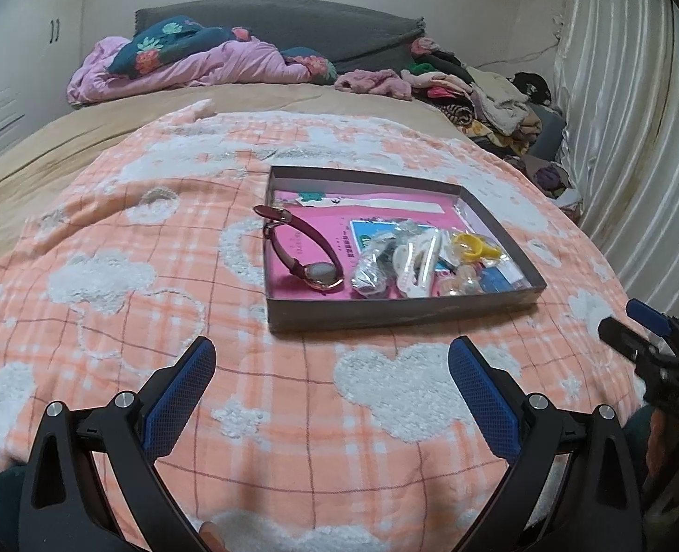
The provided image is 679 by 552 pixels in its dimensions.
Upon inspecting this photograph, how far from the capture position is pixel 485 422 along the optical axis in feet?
0.250

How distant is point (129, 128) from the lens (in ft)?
1.800

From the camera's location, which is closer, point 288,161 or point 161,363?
point 161,363

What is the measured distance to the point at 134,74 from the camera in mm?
846

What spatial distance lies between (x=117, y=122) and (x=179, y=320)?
86.7 centimetres

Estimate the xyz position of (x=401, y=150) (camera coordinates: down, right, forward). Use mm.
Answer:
(-289, 147, 612)

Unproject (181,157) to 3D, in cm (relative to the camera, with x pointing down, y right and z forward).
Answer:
(-20.2, -27.1, 40.9)

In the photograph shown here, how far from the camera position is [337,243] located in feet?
1.016

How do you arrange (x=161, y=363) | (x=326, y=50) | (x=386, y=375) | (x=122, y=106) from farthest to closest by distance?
(x=326, y=50), (x=122, y=106), (x=386, y=375), (x=161, y=363)

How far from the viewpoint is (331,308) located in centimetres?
20.8

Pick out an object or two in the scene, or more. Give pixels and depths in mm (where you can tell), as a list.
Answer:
- shallow dark tray (391,310): 224 mm
- wristwatch (305,252): 290 mm
- crinkled clear bag (375,266)

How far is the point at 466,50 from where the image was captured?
5.137 feet

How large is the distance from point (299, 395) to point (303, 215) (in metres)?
0.216

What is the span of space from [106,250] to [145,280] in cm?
8.3

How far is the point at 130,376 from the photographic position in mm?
165

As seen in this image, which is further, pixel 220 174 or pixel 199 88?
pixel 199 88

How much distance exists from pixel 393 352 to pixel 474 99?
5.925 feet

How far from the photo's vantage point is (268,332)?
0.218 meters
